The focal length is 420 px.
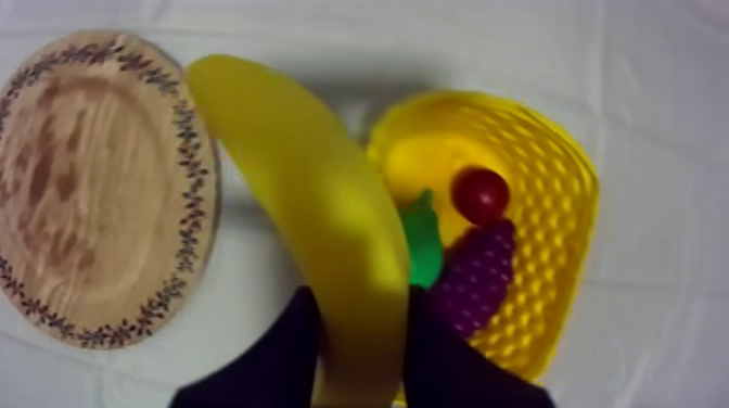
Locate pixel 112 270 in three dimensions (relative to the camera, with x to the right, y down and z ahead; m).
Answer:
(-0.244, 0.059, 0.331)

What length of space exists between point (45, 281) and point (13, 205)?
0.284ft

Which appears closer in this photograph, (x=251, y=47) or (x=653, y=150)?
(x=251, y=47)

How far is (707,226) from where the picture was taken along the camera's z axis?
40.5 cm

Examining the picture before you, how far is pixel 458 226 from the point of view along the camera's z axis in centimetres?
36.0

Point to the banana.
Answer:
(315,206)

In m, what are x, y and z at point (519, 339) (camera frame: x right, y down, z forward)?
(0.118, 0.110, 0.324)

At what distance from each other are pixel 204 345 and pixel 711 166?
59.9cm

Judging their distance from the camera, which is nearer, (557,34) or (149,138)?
(149,138)

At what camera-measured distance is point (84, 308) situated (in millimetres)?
327

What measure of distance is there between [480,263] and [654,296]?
25.4 cm

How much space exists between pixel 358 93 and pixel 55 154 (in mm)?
299

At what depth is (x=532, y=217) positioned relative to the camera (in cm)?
34.6

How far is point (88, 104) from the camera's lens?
0.319 meters

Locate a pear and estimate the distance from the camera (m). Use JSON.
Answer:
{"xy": [423, 244], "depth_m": 0.305}

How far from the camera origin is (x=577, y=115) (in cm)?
37.2

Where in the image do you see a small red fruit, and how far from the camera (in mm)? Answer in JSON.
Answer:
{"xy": [481, 193], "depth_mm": 330}

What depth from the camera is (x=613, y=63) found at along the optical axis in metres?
0.373

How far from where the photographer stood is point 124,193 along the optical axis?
32.9cm
